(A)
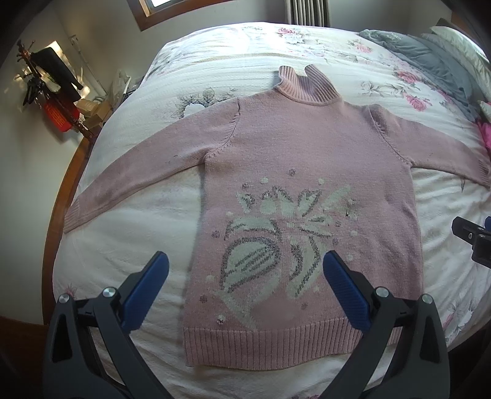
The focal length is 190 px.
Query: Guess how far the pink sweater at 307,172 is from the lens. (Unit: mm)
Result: Roughly 323 mm.
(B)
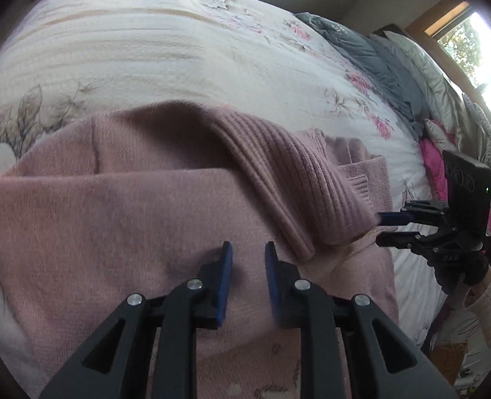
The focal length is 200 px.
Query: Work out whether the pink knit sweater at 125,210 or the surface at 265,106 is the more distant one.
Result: The surface at 265,106.
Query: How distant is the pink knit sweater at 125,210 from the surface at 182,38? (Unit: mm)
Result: Roughly 249 mm.
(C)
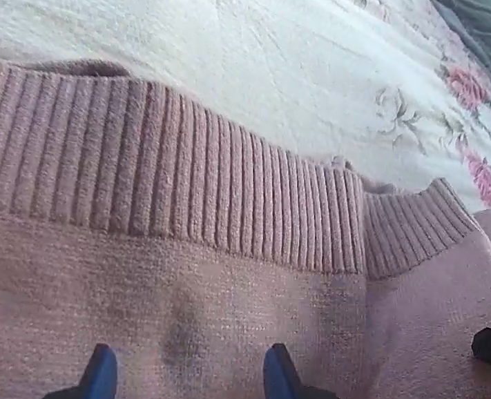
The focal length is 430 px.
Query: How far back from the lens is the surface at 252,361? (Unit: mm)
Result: Roughly 188 mm.
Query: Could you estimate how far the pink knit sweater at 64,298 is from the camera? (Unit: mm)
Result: Roughly 151 mm.
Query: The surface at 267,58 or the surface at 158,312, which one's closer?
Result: The surface at 158,312.
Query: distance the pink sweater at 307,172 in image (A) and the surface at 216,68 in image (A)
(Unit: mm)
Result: Roughly 453 mm.
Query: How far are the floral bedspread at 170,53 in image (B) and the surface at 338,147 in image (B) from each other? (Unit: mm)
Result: Roughly 278 mm.
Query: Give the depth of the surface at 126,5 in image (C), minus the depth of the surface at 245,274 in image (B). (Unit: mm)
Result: 136 mm.
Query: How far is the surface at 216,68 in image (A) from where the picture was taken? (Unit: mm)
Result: Roughly 485 mm.
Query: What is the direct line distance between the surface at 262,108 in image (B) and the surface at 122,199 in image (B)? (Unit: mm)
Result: Roughly 188 mm.
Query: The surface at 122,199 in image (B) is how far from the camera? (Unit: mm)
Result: Roughly 105 mm.
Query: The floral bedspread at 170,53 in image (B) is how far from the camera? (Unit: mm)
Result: Roughly 175 mm.
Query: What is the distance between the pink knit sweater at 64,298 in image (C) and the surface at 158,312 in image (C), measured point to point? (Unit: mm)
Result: Roughly 40 mm.
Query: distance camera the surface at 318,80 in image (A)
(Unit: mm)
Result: Roughly 390 mm.
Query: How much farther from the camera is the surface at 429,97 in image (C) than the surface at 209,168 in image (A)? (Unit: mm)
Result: 181 mm.
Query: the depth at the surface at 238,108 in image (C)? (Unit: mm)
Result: Roughly 292 mm.
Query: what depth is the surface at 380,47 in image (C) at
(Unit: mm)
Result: Roughly 509 mm.
